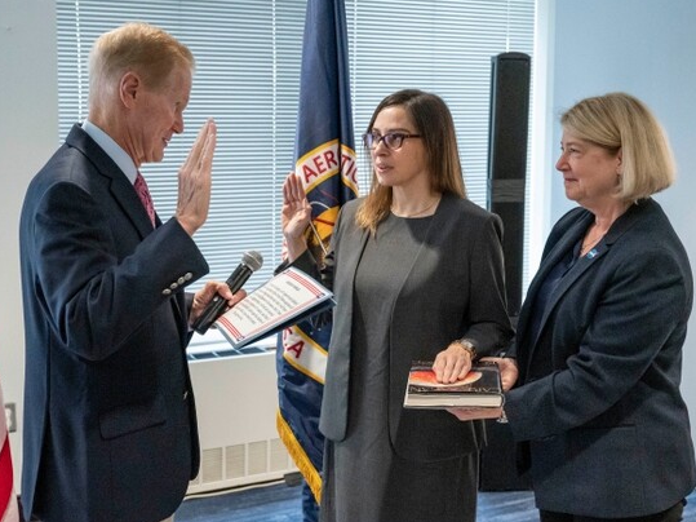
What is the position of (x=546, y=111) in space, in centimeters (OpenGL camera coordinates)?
(104, 78, -452)

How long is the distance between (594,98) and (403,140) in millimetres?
533

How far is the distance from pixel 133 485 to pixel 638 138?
1.24m

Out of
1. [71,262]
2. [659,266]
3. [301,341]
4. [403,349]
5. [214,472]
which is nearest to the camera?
[71,262]

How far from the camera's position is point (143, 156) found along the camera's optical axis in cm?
166

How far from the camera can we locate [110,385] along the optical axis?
1540 millimetres

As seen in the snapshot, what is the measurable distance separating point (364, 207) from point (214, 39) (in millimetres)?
1679

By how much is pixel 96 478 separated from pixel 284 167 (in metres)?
2.54

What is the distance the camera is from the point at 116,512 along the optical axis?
157 centimetres

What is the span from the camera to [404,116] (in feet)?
7.51

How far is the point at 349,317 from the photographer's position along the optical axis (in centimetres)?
225

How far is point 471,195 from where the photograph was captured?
452cm

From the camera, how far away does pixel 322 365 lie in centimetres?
305

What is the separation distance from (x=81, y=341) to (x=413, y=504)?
43.6 inches

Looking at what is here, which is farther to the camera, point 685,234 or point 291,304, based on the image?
point 685,234

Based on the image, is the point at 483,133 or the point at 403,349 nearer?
the point at 403,349

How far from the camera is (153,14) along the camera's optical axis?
11.8 ft

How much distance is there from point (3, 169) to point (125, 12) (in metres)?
0.85

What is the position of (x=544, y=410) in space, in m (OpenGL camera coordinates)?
(0.42, -0.32, -1.82)

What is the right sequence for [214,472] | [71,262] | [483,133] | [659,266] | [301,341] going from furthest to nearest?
1. [483,133]
2. [214,472]
3. [301,341]
4. [659,266]
5. [71,262]

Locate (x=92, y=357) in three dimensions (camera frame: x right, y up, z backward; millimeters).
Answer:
(-426, -160, -1441)

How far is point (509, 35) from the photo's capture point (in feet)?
14.7

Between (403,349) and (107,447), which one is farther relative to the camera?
(403,349)
